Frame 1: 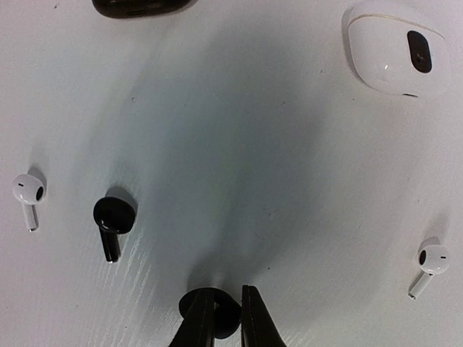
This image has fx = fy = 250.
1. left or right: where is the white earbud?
Left
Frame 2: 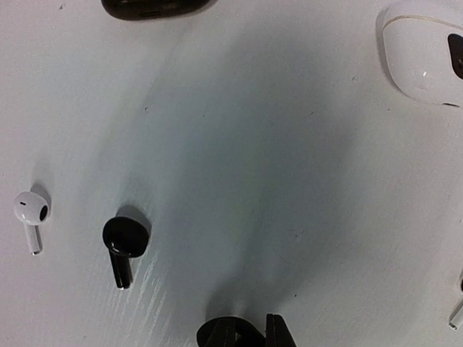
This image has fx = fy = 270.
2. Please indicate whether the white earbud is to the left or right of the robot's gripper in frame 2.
Left
